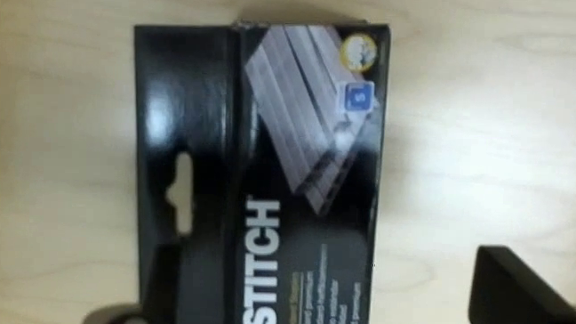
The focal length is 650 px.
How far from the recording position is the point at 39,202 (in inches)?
8.20

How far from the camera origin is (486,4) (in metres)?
0.213

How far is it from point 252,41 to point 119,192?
0.073 m

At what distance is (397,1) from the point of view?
209 millimetres

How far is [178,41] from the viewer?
0.630ft

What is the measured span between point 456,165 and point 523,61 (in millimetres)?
37

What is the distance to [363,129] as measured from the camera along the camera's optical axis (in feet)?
0.596

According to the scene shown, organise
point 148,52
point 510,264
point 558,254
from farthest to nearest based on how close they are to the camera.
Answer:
point 558,254
point 148,52
point 510,264

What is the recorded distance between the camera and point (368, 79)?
0.179 meters

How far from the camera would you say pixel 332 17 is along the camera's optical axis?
20.8 centimetres

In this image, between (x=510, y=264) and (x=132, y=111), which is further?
(x=132, y=111)

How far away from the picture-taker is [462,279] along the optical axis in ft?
0.764

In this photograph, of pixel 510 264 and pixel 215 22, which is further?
pixel 215 22

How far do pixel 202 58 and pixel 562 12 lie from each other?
4.41 inches

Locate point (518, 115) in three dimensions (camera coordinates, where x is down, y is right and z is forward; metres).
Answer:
(-0.015, 0.073, 0.222)

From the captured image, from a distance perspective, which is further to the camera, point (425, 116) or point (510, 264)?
point (425, 116)

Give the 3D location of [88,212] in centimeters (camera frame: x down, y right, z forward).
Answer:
(1.7, -6.7, 21.1)

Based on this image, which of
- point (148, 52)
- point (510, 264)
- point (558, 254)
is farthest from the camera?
point (558, 254)

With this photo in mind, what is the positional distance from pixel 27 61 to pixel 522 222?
0.171 metres

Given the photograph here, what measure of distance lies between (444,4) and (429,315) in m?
0.105

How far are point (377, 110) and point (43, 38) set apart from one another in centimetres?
10.4

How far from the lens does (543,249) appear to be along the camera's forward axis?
0.234m

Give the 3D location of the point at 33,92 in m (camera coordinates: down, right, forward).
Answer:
(-0.022, -0.081, 0.200)
